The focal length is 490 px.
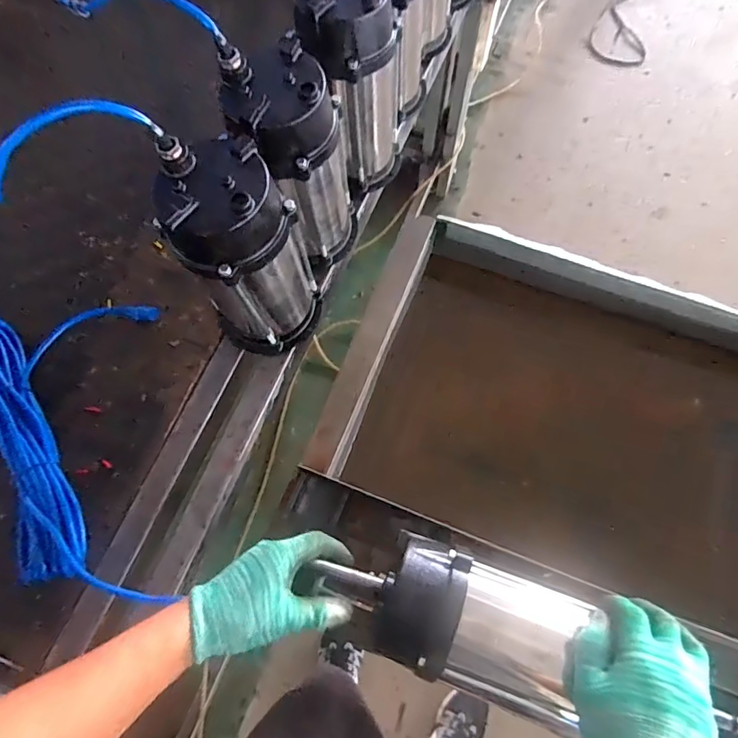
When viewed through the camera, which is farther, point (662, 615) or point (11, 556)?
point (11, 556)

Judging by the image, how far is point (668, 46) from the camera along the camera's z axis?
6.146 feet

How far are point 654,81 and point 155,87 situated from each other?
72.00 inches

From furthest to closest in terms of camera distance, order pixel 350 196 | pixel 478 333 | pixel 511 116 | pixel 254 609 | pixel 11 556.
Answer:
pixel 511 116
pixel 478 333
pixel 350 196
pixel 11 556
pixel 254 609

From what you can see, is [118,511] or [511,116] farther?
[511,116]

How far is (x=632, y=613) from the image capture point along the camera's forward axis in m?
0.420

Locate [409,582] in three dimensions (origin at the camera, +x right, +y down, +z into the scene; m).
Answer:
(0.038, 0.203, 0.463)

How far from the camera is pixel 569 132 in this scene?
177.4 centimetres

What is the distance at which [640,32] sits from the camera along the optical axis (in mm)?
1901

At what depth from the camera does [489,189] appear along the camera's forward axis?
166.0 centimetres

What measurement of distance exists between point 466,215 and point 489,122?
467 millimetres

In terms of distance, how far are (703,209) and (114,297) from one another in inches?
71.04

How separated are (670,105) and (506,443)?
1662mm

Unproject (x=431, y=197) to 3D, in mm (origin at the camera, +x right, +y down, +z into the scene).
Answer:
(212, -579, 1652)

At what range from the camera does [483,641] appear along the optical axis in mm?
432

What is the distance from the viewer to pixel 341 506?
585 mm

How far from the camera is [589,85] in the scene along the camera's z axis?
1842 millimetres

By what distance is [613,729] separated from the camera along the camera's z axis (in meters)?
0.378

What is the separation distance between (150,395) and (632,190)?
1710 millimetres

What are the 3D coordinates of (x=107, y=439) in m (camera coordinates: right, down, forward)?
(-0.334, 0.091, 0.626)

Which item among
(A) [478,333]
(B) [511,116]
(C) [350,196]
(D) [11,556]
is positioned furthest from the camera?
(B) [511,116]

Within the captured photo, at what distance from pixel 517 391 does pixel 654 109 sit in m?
1.543

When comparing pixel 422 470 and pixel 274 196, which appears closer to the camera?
pixel 274 196
